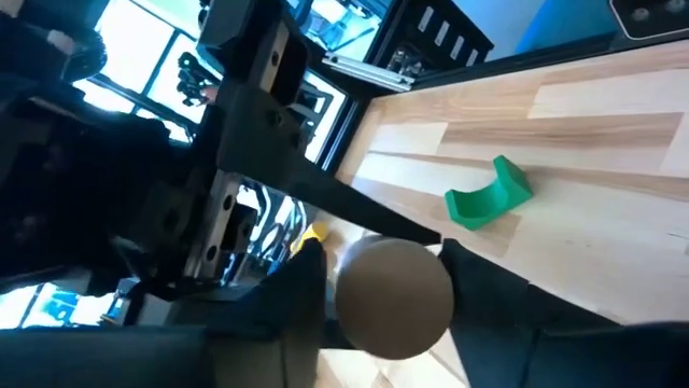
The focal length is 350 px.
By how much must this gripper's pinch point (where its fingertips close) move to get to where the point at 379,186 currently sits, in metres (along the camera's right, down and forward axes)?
(0.032, -0.033, 0.357)

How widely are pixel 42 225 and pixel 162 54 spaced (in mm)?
3258

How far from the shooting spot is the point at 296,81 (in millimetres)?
165

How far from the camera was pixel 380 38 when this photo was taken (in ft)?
2.018

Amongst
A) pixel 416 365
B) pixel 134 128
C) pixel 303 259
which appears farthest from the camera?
pixel 416 365

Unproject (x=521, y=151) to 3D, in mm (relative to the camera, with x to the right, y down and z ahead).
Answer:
(150, -40, 299)

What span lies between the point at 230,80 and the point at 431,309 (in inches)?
4.19

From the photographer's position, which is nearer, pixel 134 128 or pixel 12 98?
pixel 12 98

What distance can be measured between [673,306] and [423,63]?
544 millimetres

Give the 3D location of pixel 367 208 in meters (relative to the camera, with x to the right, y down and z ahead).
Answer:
(0.007, 0.004, 0.116)

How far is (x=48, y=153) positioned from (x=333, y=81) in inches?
20.84

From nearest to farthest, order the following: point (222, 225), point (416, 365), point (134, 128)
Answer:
point (134, 128) → point (222, 225) → point (416, 365)

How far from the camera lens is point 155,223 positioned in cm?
10.7

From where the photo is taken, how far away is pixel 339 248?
1.592 feet

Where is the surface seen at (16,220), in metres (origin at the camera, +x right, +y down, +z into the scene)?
(-0.078, 0.005, 0.082)

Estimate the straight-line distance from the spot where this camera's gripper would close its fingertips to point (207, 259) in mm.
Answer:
69

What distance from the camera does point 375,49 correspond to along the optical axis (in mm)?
615

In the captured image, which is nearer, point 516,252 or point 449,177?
point 516,252

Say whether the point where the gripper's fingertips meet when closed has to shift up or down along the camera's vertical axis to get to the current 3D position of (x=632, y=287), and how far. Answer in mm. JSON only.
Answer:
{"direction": "down", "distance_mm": 32}

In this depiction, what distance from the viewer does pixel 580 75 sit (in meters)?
0.281

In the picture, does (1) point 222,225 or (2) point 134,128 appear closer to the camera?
(2) point 134,128

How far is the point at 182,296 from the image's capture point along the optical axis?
0.119 metres

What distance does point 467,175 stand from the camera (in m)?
0.341

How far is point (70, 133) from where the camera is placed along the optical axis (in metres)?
0.092

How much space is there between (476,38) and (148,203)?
27.57 inches

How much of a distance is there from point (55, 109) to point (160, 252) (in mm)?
51

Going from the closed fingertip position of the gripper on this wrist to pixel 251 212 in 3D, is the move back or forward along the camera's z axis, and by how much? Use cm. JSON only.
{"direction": "forward", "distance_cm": 5.2}
